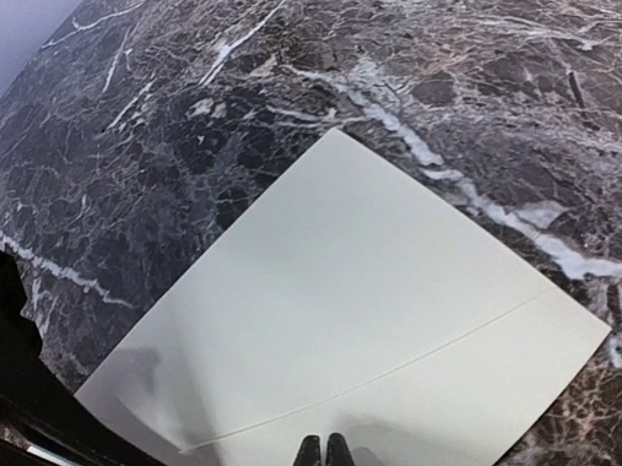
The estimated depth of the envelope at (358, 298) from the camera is 0.114 meters.
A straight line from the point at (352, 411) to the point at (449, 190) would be 0.067 meters long.
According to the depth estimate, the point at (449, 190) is 0.118 meters from the camera.
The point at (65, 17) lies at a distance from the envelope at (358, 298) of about 0.657 meters.
